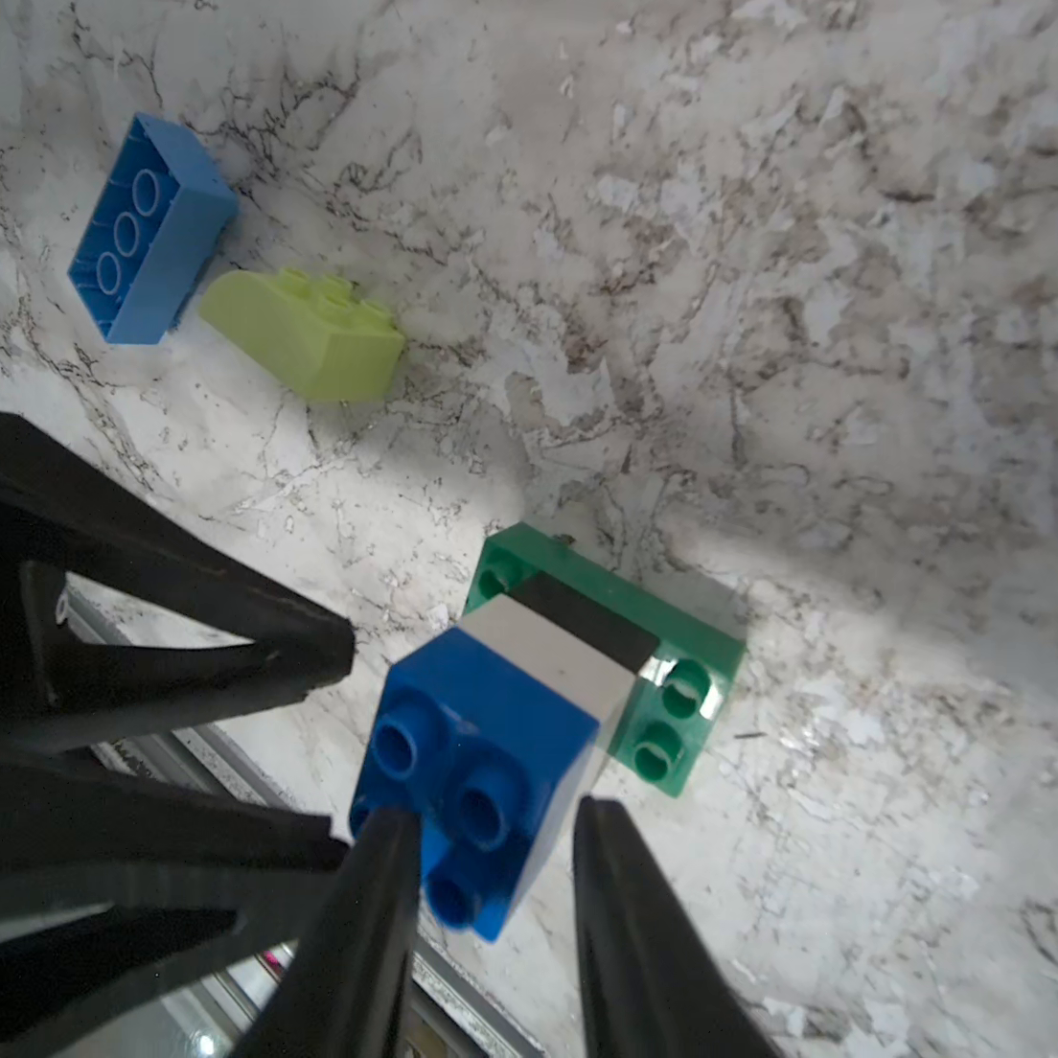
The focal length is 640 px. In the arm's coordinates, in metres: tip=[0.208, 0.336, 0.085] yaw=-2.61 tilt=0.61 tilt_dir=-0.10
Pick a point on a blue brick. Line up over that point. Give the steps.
Blue brick: pixel (481, 734)
Going straight down, the gripper lands at: (483, 846)
Gap right in the image ~ 0.001 m
Gap up in the image ~ 0.017 m
Image right, in the arm's axes = (cos(yaw), sin(yaw)) = (cos(-2.61), sin(-2.61)) = (-0.862, -0.507)
Image up, in the arm's axes = (-sin(yaw), cos(yaw)) = (0.507, -0.862)
Move = gap right * image right + gap up * image up = 0.001 * (-0.862, -0.507) + 0.017 * (0.507, -0.862) = (0.008, -0.015) m
Target = tip + move = (0.208, 0.336) + (0.008, -0.015) = (0.216, 0.321) m
Length of the move = sqrt(0.008**2 + (-0.015)**2) = 0.017 m
Lined up to begin with (within 0.02 m)? 0.017 < 0.02, so yes
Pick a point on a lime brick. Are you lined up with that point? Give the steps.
Lime brick: pixel (313, 346)
Going straight down, the gripper lands at: (483, 846)
Gap right in the image ~ -0.077 m
Gap up in the image ~ 0.073 m
Image right, in the arm's axes = (cos(yaw), sin(yaw)) = (cos(-2.61), sin(-2.61)) = (-0.862, -0.507)
Image up, in the arm's axes = (-sin(yaw), cos(yaw)) = (0.507, -0.862)
Move = gap right * image right + gap up * image up = -0.077 * (-0.862, -0.507) + 0.073 * (0.507, -0.862) = (0.103, -0.024) m
Target = tip + move = (0.208, 0.336) + (0.103, -0.024) = (0.311, 0.312) m
Length of the move = sqrt(0.103**2 + (-0.024)**2) = 0.106 m
Lined up (within 0.02 m)? 0.106 >= 0.02, so no
